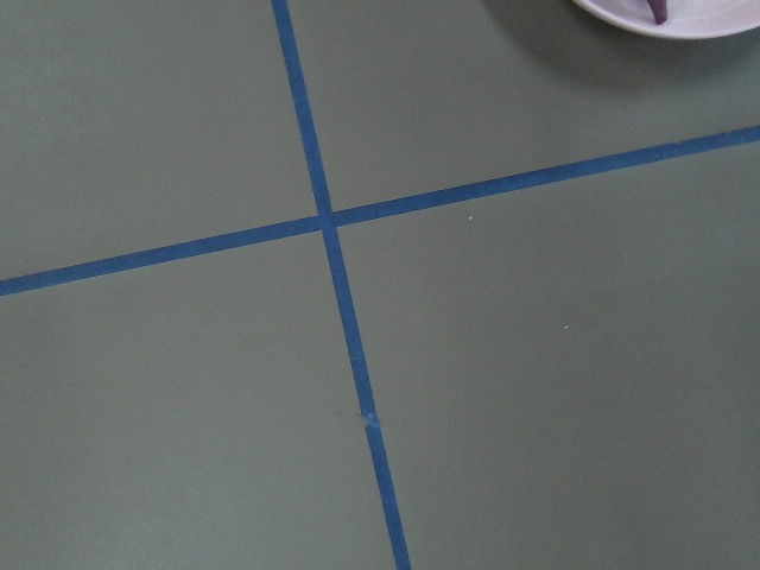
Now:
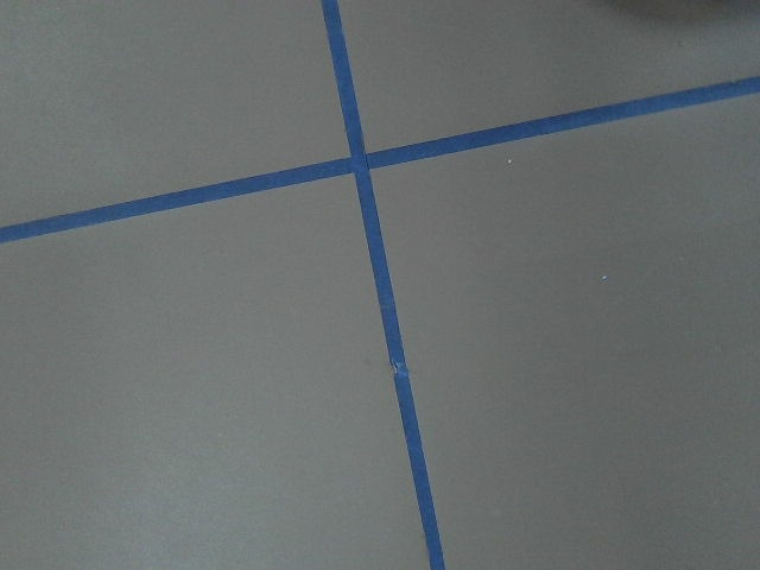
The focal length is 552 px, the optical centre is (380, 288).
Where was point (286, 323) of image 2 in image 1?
[257, 377]
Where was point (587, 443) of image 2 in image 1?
[554, 489]
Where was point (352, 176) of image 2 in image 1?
[320, 233]
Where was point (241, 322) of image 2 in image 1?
[212, 377]
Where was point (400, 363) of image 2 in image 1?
[371, 415]
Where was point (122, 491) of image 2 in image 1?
[92, 551]
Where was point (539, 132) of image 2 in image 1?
[498, 190]
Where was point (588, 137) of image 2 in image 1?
[544, 194]
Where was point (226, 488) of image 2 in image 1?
[197, 545]
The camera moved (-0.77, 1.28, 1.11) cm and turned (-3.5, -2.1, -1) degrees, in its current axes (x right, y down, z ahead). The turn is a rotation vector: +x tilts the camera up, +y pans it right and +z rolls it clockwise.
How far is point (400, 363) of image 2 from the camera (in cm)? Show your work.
Same point in image 1: (371, 415)
Lens distortion: small
Without the rotation = (371, 415) rotated by (3.5, 2.1, 1) degrees = (389, 380)
Disparity in y = 380 - 363 = 17 px
Pixels from centre = 380 - 288 = 92 px
Depth = (focal length * move down - pixels from centre * move ahead) / disparity = (552 * 1.28 - 92 * 1.11) / 17 = (706.56 - 102.12) / 17 = 604.44 / 17 = 35.6 cm
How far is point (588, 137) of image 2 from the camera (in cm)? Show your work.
Same point in image 1: (544, 194)
Lens distortion: small
Without the rotation = (544, 194) rotated by (3.5, 2.1, 1) degrees = (570, 161)
Disparity in y = 161 - 137 = 24 px
Pixels from centre = 161 - 288 = -127 px
Depth = (focal length * move down - pixels from centre * move ahead) / disparity = (552 * 1.28 - (-127) * 1.11) / 24 = (706.56 - (-140.97)) / 24 = 847.53 / 24 = 35.3 cm
